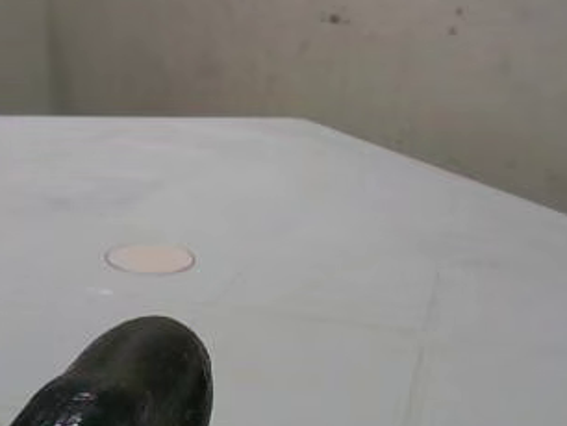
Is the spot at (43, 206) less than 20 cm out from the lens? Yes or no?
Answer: No
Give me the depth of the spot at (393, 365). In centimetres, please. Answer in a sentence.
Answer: From where the picture was taken, the spot at (393, 365) is about 34.5 cm away.
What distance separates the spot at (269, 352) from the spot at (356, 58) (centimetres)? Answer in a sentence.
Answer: The spot at (269, 352) and the spot at (356, 58) are 71.0 cm apart.
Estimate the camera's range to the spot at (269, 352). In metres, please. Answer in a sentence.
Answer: The spot at (269, 352) sits 0.346 m from the camera.
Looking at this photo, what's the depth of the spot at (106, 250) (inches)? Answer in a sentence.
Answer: The z-distance from the camera to the spot at (106, 250) is 17.9 in.
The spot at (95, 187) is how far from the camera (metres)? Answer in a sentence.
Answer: In this image, the depth of the spot at (95, 187) is roughly 0.576 m.
